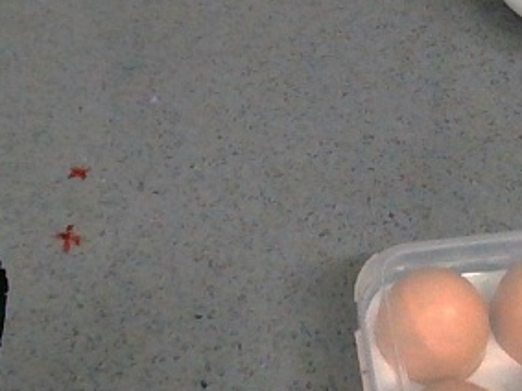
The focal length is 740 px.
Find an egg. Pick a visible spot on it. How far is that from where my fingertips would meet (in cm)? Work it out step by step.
Where the fingertips would meet: at (303, 273), depth ≈ 10.2 cm
Egg: at (434, 318), depth ≈ 26.2 cm
Forward = object depth - fingertip depth = 26.2 - 10.2 = 16.0 cm
Right of the fingertips ≈ 6.1 cm
Down from the fingertips ≈ 5.0 cm
Total distance = √(forward² + right² + down²) = √(16.0² + 6.1² + 5.0²) = 17.8 cm
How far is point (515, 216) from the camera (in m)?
0.364
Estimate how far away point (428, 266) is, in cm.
27.6
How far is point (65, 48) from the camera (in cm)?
51.8
